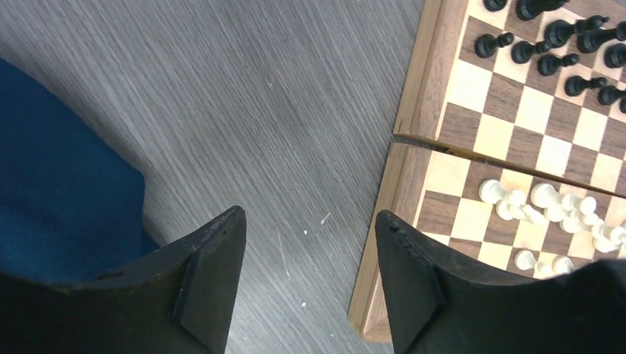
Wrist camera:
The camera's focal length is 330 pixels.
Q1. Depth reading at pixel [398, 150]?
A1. approx. 0.231 m

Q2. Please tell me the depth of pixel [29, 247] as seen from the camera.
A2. approx. 0.134 m

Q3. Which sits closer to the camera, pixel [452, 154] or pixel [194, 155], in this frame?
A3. pixel [194, 155]

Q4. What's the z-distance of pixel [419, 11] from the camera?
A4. approx. 0.238 m

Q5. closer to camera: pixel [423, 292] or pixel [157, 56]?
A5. pixel [423, 292]

